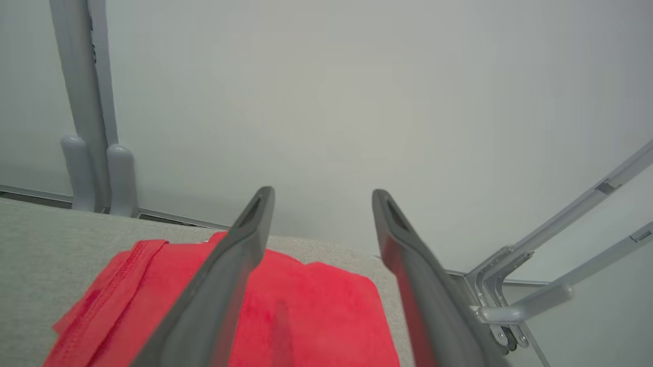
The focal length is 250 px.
What is the distance between the camera and pixel [396, 52] in metres? Leave out the unit. 0.363
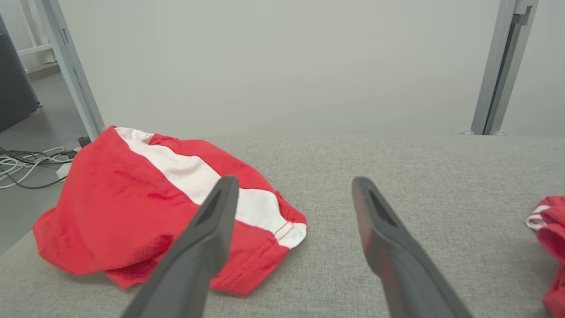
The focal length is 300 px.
What is the distance between the camera and pixel [80, 170] in metres? Leave out the unit. 0.291
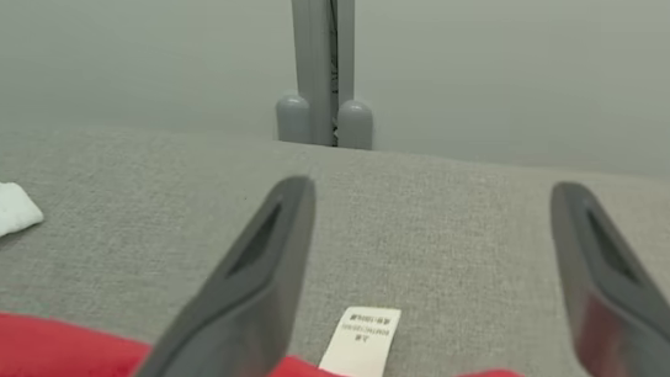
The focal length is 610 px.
What is the distance between the camera and pixel [504, 350] in metres? Leave out the unit. 0.250
